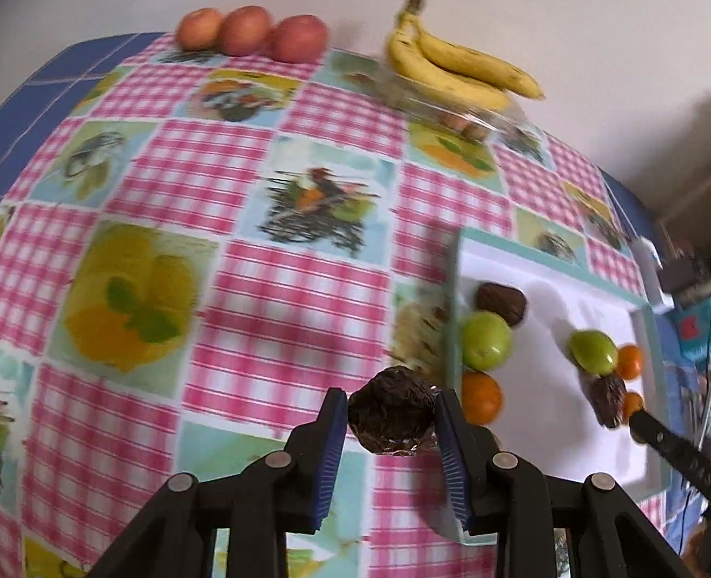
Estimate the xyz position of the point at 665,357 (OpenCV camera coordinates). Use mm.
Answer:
(429, 89, 304)

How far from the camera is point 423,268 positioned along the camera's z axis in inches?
10.34

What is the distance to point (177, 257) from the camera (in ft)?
0.708

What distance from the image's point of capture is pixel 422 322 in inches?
9.46

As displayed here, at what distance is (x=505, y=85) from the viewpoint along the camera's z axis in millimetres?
332

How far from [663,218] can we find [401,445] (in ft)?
2.688

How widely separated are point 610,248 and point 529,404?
0.922 feet

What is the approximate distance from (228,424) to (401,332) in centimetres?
13.3

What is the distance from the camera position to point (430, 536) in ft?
0.550

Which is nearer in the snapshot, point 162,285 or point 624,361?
point 162,285

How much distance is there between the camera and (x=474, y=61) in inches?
12.37

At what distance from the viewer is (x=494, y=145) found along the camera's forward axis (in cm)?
39.1

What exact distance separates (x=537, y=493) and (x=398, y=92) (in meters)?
0.383

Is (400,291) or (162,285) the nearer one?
(162,285)

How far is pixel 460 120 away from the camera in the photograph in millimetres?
342

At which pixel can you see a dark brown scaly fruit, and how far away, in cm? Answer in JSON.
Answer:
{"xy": [392, 418], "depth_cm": 11.0}

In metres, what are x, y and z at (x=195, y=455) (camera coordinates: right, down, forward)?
(-0.097, 0.095, 0.161)

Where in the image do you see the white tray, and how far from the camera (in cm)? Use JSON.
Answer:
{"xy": [572, 274], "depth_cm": 28.2}

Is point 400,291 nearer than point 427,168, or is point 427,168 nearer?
point 400,291
